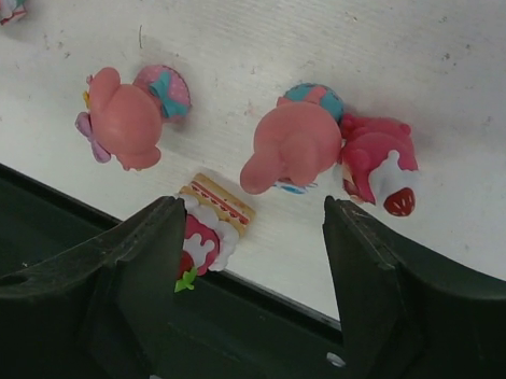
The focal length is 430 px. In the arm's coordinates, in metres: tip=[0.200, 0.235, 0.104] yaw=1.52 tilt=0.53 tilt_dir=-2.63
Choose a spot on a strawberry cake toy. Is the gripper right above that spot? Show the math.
Strawberry cake toy: at (206, 225)
Spot straight below the gripper: (278, 135)
Gap right in the picture: about -0.047 m
Gap up in the picture: about -0.072 m
Picture right, in the arm's axes = (cos(yaw), sin(yaw)) = (cos(1.52), sin(1.52)) = (0.051, 0.999)
Picture up, in the arm's axes = (-sin(yaw), cos(yaw)) = (-0.999, 0.051)
Move = gap right * picture right + gap up * picture up = -0.047 * (0.051, 0.999) + (-0.072) * (-0.999, 0.051) = (0.070, -0.051) m
Goal = tip + move = (0.200, 0.235) + (0.070, -0.051) = (0.270, 0.184) m
Length of the move = sqrt(0.070^2 + (-0.051)^2) = 0.087 m
Lined up (within 0.02 m)? 0.087 >= 0.02, so no
